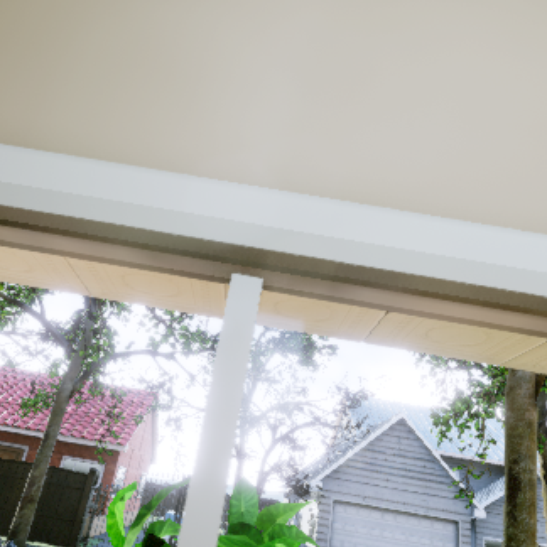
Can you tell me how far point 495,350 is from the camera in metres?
3.67

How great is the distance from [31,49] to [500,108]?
84 cm

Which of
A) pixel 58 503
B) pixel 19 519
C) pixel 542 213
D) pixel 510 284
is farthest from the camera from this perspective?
pixel 58 503

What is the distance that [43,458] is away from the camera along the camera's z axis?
58.1 ft

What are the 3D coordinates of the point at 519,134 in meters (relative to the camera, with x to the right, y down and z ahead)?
(0.43, -0.25, 0.93)

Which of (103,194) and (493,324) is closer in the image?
(103,194)

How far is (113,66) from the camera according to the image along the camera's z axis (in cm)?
93

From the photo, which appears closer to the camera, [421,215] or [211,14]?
[421,215]

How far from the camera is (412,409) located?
3562 centimetres

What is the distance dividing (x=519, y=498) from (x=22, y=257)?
7.86 m

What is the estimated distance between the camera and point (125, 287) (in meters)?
3.67

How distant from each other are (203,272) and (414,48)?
579 mm

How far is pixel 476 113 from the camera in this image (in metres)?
0.94

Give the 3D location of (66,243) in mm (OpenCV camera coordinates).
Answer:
(-330, -51, 859)

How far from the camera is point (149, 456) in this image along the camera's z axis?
3408 cm

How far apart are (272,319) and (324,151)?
2972 millimetres

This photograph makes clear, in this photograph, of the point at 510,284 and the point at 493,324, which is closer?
the point at 510,284

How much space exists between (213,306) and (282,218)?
2.96 m

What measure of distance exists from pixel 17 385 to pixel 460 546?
73.9 ft

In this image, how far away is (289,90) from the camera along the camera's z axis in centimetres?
94

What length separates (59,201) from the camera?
0.82 meters

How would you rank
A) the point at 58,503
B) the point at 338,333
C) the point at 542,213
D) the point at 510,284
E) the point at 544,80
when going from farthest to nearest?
the point at 58,503 > the point at 338,333 > the point at 544,80 > the point at 542,213 > the point at 510,284

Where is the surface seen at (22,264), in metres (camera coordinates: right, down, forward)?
(-1.65, -0.08, 3.54)
